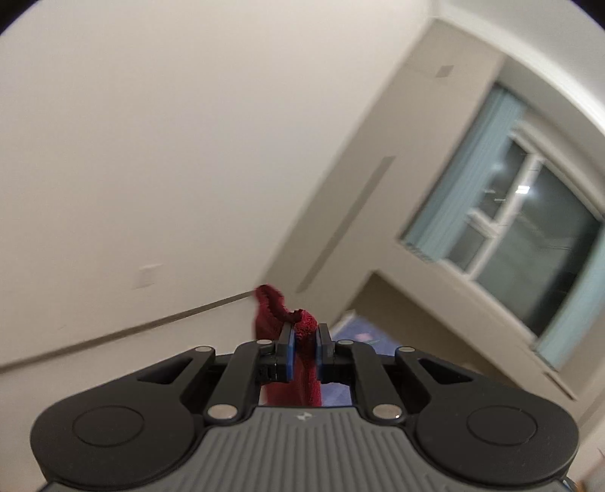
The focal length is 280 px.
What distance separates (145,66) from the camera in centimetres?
45.2

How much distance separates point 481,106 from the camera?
1563 millimetres

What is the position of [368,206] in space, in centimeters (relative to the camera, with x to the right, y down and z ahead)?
(35.5, -31.7, 153.3)

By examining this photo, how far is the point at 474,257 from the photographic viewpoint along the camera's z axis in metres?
1.92

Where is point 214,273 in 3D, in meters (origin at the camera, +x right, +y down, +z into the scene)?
(-0.459, 0.054, 1.371)

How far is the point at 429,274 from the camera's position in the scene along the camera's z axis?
1.44 m

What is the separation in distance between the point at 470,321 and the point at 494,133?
4.598ft

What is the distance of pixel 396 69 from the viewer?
136.3cm

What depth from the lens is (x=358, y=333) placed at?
40.72 inches

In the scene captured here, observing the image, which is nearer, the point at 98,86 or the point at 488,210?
the point at 98,86

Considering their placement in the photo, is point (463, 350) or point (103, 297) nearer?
point (103, 297)

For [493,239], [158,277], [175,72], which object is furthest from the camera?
[493,239]

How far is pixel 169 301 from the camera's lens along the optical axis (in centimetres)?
118.5

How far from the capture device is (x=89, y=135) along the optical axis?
456 millimetres

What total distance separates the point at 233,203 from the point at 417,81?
1324 mm

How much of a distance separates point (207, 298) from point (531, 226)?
2.55 metres

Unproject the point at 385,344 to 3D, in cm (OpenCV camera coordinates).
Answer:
(32.6, 33.6, 107.8)

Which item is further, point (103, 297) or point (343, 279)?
point (343, 279)

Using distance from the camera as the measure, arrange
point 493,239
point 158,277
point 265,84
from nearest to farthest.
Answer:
1. point 265,84
2. point 158,277
3. point 493,239

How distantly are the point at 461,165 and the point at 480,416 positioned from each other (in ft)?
6.85

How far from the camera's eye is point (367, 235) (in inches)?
60.92

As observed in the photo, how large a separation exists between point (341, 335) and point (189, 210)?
2.294 feet

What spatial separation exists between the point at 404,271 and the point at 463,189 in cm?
82.5
